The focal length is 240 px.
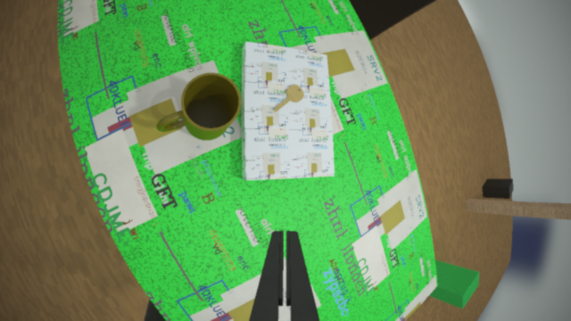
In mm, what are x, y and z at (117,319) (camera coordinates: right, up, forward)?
(-988, -935, 919)

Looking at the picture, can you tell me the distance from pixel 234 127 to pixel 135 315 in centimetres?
138.1

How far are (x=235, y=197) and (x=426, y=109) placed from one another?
2170 millimetres

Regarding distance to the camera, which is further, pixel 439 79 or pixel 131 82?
pixel 439 79

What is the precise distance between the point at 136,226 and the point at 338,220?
33.2cm

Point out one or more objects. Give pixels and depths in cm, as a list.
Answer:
- mug (205, 107): 32.6 cm
- book (293, 126): 35.6 cm
- key (292, 96): 35.3 cm

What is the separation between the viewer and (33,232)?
0.76 m

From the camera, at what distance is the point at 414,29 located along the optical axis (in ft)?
6.44

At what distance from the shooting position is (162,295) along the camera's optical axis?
289mm

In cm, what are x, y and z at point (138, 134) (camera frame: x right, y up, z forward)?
(-20.9, 3.7, 29.2)

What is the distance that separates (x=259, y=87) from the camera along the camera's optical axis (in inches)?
13.30

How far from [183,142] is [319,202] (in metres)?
0.24

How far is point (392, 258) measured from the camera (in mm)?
461

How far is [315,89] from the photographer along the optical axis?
374mm

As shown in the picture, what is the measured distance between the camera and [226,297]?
32.7 cm

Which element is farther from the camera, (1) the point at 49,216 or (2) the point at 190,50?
(1) the point at 49,216

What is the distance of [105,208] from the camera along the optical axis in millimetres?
267

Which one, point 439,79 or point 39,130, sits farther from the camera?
point 439,79
